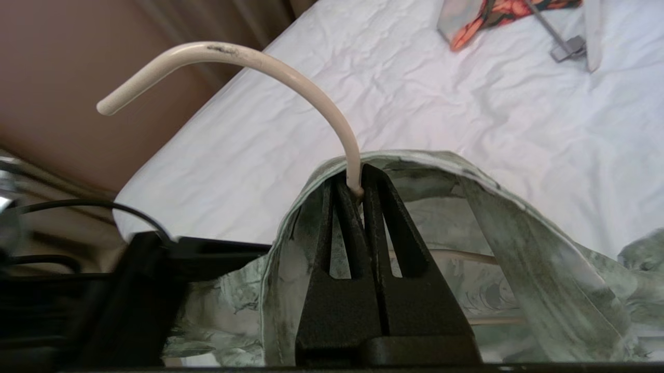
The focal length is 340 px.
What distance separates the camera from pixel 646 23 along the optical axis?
574 millimetres

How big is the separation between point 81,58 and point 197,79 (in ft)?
1.63

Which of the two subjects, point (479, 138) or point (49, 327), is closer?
point (49, 327)

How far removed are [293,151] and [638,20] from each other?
664 mm

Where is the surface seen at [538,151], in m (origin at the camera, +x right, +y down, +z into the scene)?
(0.333, -0.058, 0.539)

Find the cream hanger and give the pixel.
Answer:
(248, 57)

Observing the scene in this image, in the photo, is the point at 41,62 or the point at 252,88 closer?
the point at 252,88

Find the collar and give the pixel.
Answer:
[415,158]

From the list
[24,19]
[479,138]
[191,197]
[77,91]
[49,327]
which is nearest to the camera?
[49,327]

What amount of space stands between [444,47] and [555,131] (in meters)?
0.28

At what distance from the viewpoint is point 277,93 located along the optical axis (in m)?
0.78

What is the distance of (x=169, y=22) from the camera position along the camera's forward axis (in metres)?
1.44

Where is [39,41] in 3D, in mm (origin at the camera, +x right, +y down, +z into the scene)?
(-1020, -505, 1149)

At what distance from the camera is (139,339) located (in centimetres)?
17.4

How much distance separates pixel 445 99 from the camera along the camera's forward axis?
63.6 cm

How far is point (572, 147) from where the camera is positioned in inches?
20.58

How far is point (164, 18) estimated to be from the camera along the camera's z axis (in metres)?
1.41

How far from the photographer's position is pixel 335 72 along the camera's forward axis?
0.75m
